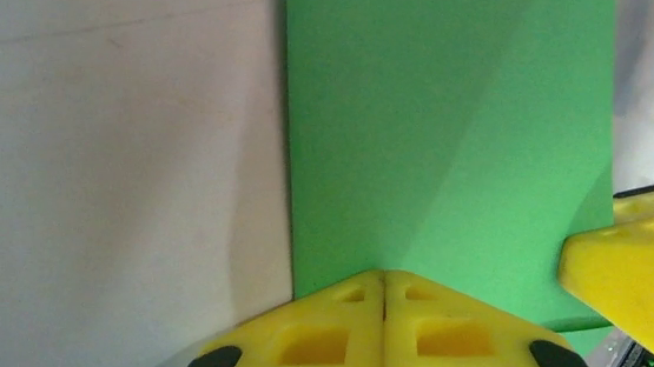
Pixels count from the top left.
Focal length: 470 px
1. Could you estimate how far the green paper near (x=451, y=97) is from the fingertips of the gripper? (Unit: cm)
4.2
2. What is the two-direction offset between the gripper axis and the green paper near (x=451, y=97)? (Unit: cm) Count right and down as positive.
1.2, -3.8
